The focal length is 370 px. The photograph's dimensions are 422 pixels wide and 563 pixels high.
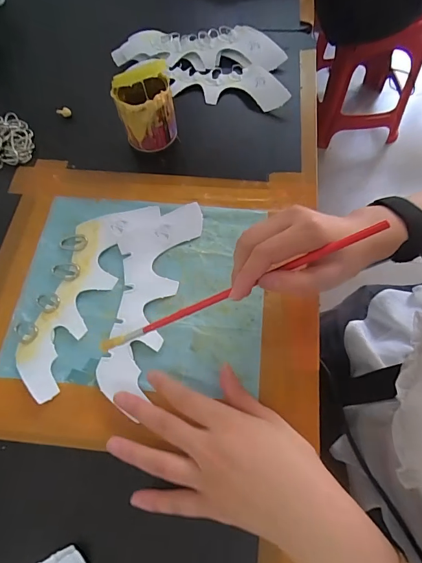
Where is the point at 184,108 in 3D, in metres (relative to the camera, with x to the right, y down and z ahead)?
(-0.036, -0.231, 0.469)

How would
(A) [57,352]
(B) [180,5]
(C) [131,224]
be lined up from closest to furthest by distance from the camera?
1. (A) [57,352]
2. (C) [131,224]
3. (B) [180,5]

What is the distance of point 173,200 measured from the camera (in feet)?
1.383

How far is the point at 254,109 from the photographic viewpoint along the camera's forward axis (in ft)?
1.541

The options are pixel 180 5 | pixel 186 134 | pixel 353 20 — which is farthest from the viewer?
pixel 353 20

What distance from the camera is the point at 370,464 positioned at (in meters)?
0.416

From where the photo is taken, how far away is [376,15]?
38.88 inches

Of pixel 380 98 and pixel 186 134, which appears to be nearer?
pixel 186 134

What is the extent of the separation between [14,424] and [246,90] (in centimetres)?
46.8

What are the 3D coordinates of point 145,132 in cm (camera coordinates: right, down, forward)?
(-7.7, -17.6, 41.8)

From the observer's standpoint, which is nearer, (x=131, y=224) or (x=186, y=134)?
(x=131, y=224)

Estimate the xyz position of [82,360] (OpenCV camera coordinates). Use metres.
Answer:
(-0.122, 0.074, 0.351)

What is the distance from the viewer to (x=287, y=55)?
495 mm

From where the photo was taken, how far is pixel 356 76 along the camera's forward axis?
140.2cm

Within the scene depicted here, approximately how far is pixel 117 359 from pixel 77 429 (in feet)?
0.218

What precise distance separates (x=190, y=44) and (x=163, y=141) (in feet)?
0.639

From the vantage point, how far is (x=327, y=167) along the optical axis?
1399 millimetres

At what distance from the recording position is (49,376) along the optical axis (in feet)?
1.130

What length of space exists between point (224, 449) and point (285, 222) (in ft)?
0.555

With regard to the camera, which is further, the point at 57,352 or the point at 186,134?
the point at 186,134

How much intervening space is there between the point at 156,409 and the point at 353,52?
46.99 inches

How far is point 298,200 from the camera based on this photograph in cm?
40.7

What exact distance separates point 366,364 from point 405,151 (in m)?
1.229
